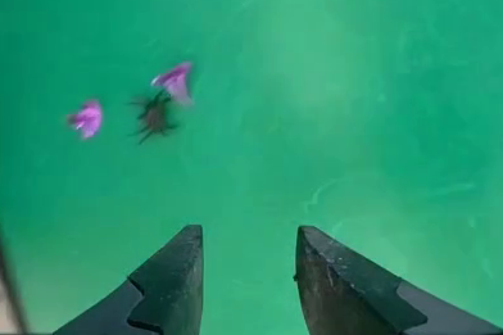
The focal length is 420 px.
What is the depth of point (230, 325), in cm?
24.5
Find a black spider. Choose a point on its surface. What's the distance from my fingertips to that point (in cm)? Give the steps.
Where the fingertips would meet: pixel (261, 251), depth ~ 10.9 cm
Black spider: pixel (152, 117), depth ~ 24.1 cm
Ahead = object depth - fingertip depth = 24.1 - 10.9 = 13.2 cm
Right of the fingertips ~ -5.0 cm
Down from the fingertips ~ -5.4 cm
Total distance = sqrt(ahead**2 + right**2 + down**2) = sqrt(13.2**2 + (-5.0)**2 + (-5.4)**2) = 15.1 cm
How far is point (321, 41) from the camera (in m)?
0.20
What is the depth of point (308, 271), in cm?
9.4
